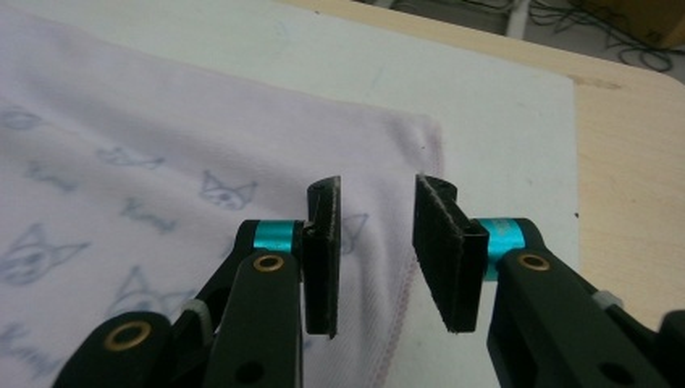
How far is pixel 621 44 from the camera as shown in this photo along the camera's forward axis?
154.5cm

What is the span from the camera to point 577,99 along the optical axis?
262 millimetres

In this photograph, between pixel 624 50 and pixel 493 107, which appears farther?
pixel 624 50

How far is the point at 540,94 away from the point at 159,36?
0.266 metres

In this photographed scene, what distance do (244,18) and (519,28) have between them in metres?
1.554

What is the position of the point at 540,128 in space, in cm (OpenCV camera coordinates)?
(11.9, -3.9, 21.0)

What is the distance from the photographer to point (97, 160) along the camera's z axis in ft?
0.579

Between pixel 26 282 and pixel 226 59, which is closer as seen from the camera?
pixel 26 282

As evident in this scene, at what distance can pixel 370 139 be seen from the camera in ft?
0.641

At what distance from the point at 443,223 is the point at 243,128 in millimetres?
145

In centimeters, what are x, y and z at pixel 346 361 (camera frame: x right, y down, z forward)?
(0.2, 6.1, 12.6)

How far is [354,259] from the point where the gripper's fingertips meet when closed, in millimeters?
44

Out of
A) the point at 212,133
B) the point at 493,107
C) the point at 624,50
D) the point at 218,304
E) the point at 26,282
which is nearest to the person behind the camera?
the point at 218,304

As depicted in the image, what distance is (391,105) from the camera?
0.214m

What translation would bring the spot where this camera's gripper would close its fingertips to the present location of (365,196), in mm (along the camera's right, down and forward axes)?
(3, -5, 59)

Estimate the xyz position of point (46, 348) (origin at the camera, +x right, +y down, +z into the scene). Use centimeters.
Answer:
(-10.5, 5.5, 12.4)

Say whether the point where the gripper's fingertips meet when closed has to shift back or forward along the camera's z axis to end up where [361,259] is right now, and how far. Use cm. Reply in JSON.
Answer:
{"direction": "forward", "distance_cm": 3.9}

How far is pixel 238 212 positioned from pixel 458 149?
12.1 cm

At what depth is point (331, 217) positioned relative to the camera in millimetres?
80

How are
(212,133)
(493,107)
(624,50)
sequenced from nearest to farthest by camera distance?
(212,133), (493,107), (624,50)

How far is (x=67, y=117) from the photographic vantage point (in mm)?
194

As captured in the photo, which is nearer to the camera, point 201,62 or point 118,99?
point 118,99

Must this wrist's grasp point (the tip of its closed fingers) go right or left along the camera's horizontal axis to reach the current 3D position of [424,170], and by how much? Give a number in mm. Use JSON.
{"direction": "right", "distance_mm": 34}

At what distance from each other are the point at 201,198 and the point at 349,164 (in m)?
0.075

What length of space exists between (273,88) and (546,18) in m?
1.915

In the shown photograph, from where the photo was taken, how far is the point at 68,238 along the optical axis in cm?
15.0

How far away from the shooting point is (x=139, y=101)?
0.674 feet
